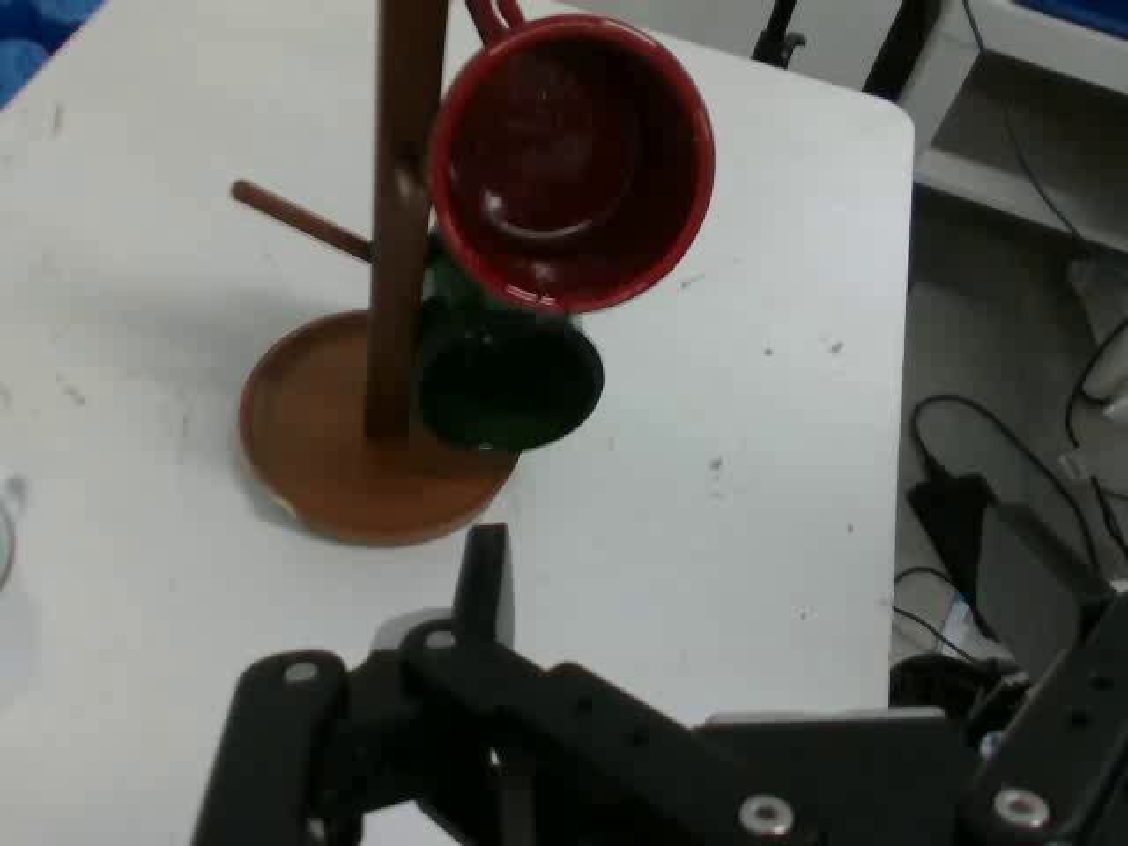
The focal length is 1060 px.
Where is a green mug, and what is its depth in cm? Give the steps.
Pixel: (512, 371)
Endpoints: (422, 325), (578, 424)
Size in pixels = sqrt((578 - 422)**2 + (424 - 325)**2) = 185 px
Physical size ~ 8.8 cm
Depth = focal length * physical size / size in pixels = 1060 * 8.8 / 185 = 50.4 cm
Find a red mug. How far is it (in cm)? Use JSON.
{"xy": [573, 157], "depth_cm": 42.8}
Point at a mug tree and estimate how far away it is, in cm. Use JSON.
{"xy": [402, 212], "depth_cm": 42.6}
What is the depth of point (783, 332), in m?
0.676
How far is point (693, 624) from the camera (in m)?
0.544
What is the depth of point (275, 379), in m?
0.561
